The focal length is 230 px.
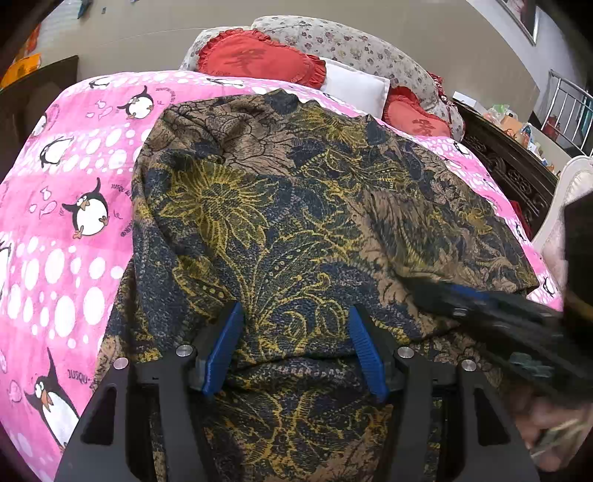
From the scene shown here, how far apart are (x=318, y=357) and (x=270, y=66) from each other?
2.466ft

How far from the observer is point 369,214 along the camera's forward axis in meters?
0.179

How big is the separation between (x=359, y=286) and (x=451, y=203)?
20.7 centimetres

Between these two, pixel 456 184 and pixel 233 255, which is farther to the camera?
pixel 456 184

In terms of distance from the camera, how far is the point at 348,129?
0.753ft

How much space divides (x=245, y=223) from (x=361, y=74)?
835mm

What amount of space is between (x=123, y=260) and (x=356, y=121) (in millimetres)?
294

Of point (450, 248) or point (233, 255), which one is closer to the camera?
point (233, 255)

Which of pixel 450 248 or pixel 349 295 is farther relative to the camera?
pixel 450 248

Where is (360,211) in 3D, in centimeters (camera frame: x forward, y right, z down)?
(17.8, 5.3, -2.9)

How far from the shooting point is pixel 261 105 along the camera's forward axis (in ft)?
0.670

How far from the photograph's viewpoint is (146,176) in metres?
0.124

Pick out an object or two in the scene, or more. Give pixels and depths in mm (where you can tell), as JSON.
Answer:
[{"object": "pink penguin blanket", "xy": [66, 237]}, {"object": "white pillow", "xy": [356, 89], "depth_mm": 623}, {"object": "floral bolster", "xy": [356, 44]}]

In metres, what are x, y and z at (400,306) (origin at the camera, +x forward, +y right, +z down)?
(0.134, 0.069, 0.038)

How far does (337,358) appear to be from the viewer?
0.340 ft

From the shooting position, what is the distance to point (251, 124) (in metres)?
0.199

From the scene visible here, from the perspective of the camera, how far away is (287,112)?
8.33 inches

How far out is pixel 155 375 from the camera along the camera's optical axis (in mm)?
60
